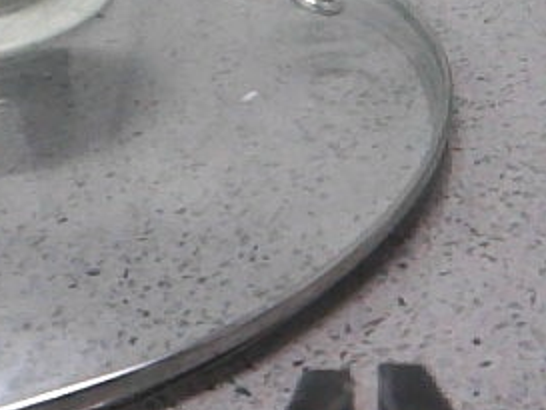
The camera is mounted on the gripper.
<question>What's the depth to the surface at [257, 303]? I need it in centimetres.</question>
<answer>20.5</answer>
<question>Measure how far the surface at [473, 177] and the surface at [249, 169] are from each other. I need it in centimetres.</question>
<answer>5.6</answer>
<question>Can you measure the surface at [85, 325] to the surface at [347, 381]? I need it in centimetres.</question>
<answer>10.2</answer>
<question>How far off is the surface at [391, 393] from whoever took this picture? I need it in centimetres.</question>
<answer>10.3</answer>
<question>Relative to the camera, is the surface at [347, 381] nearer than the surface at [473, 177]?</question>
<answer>Yes.</answer>
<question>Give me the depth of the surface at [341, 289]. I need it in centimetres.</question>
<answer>20.6</answer>
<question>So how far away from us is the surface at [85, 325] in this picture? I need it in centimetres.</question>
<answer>20.4</answer>
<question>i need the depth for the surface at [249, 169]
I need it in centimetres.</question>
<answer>24.7</answer>
